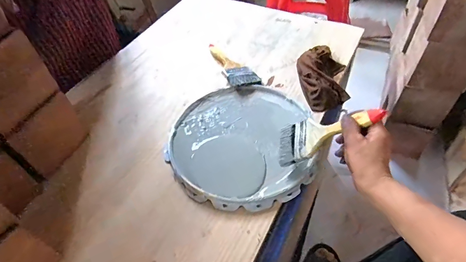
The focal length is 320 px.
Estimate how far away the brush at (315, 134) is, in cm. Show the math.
Opposite edges: (279, 150), (386, 110)
Physical span across the line of sight ≈ 18.4 cm
Span in the image = sqrt((386 - 279)^2 + (150 - 110)^2) = 114 px
Depth = focal length * physical span / span in the image = 320 * 18.4 / 114 = 51.6 cm
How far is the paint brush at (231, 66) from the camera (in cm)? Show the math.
Opposite edges: (208, 48), (262, 83)
Physical span across the line of sight ≈ 15.8 cm
Span in the image = sqrt((262 - 208)^2 + (83 - 48)^2) = 64 px
Depth = focal length * physical span / span in the image = 320 * 15.8 / 64 = 79.0 cm
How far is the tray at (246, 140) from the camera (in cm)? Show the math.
Opposite edges: (163, 153), (318, 154)
Physical span across the line of sight ≈ 31.4 cm
Span in the image = sqrt((318 - 163)^2 + (154 - 153)^2) = 155 px
Depth = focal length * physical span / span in the image = 320 * 31.4 / 155 = 64.8 cm
